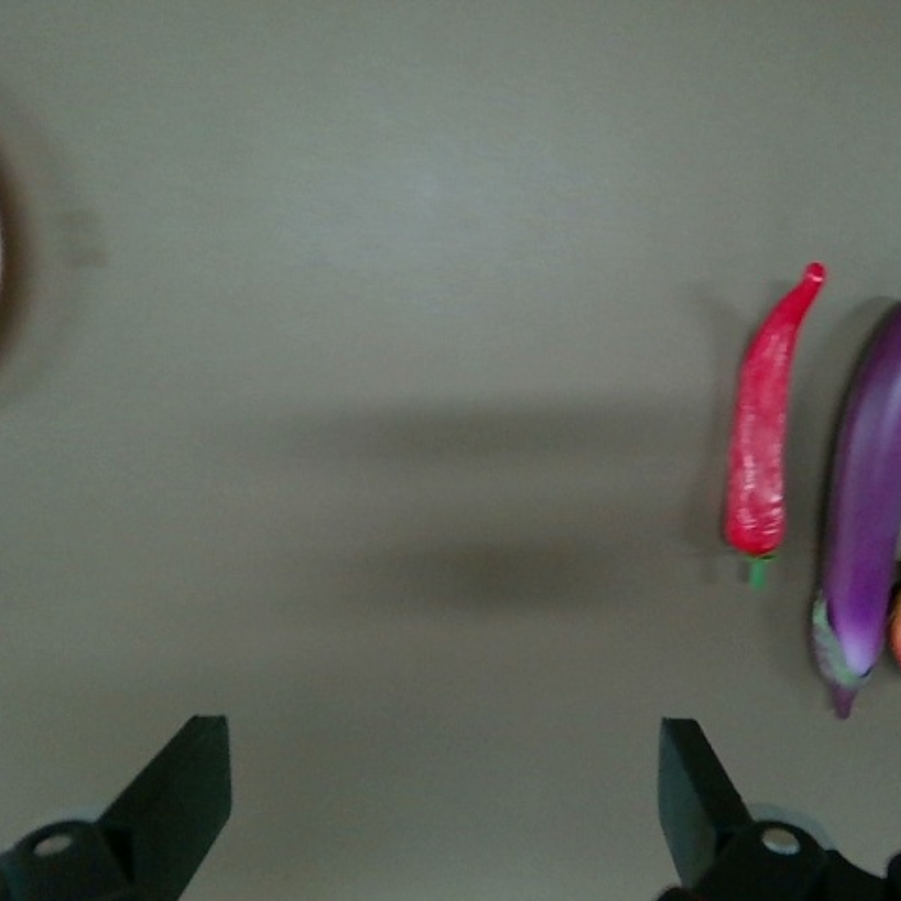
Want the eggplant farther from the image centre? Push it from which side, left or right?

Left

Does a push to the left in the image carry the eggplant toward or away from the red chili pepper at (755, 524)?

Toward

